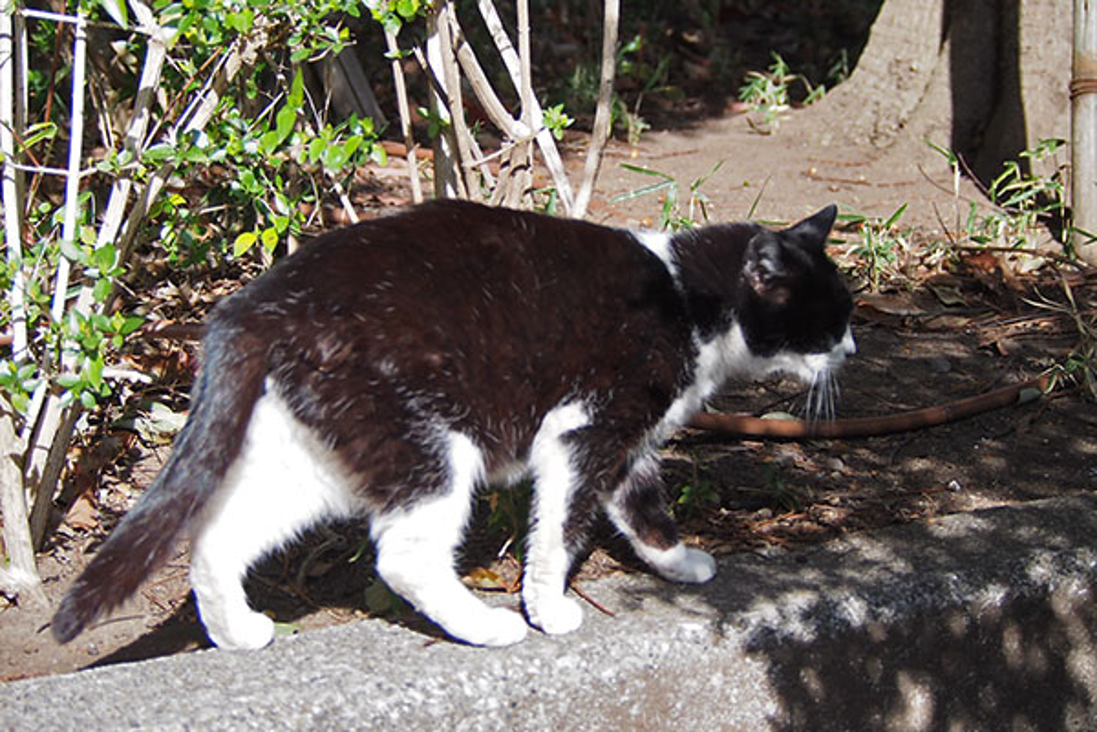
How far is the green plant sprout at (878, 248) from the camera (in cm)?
510.2
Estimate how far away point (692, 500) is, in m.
3.598
